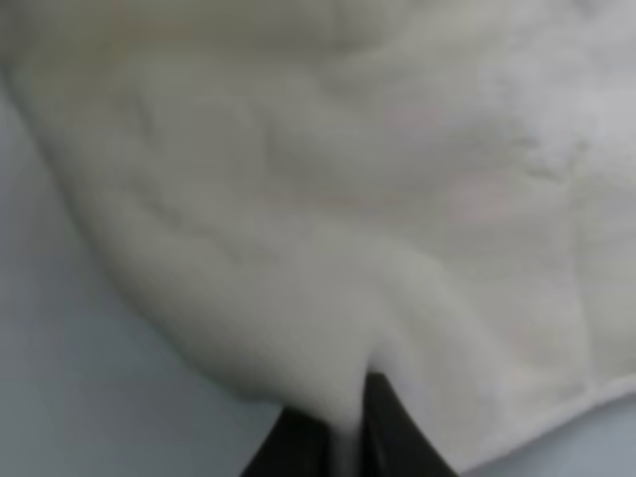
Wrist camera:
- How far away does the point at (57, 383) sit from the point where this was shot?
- 15.5cm
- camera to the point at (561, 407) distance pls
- 16.6cm
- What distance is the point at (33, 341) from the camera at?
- 15.3cm
